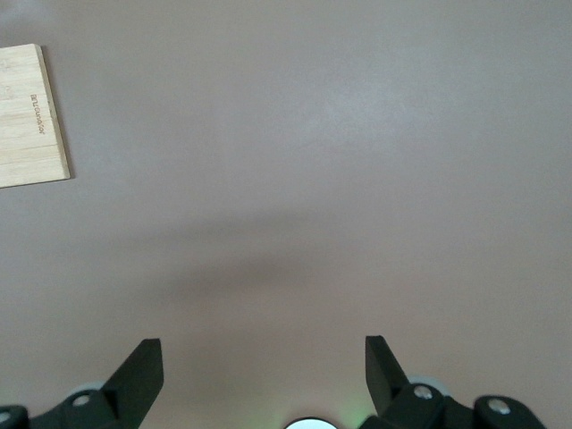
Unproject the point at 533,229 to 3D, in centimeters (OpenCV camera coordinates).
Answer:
(44.8, 2.4, 62.7)

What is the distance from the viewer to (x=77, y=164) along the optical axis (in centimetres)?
64.9

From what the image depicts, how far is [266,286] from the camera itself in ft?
2.205

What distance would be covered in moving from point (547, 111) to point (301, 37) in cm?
44.3

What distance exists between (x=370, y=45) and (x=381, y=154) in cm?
18.6

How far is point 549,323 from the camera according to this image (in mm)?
656

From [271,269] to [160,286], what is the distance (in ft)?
0.737

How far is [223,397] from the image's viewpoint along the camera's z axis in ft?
2.359

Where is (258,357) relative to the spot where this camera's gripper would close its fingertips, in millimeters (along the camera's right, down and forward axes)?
(-49, 226, 535)

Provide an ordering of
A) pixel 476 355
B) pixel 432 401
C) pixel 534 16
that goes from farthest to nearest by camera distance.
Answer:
pixel 476 355
pixel 534 16
pixel 432 401

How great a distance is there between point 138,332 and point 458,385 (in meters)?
0.658

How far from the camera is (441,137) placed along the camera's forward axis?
608mm

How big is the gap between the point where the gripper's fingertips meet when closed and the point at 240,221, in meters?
0.498

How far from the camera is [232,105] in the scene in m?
0.617

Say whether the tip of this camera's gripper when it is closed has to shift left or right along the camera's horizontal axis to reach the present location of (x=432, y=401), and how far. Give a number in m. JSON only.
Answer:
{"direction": "right", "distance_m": 0.053}

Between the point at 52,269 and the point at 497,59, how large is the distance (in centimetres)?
91.6

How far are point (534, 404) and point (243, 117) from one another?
798 mm

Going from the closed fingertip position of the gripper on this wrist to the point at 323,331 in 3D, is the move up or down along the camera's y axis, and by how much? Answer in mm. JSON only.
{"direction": "down", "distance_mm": 168}

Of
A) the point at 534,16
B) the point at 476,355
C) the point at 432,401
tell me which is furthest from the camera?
the point at 476,355

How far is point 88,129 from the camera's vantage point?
0.637 metres

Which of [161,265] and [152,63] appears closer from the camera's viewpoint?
[152,63]

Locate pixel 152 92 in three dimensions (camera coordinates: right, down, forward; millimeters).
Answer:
(-245, -223, 620)

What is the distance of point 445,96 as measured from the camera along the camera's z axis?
23.49 inches

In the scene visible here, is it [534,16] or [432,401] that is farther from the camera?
[534,16]

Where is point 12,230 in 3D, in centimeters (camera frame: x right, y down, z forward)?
(-54.5, 2.8, 67.8)

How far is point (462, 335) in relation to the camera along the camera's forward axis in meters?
0.669

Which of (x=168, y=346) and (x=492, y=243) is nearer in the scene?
(x=492, y=243)
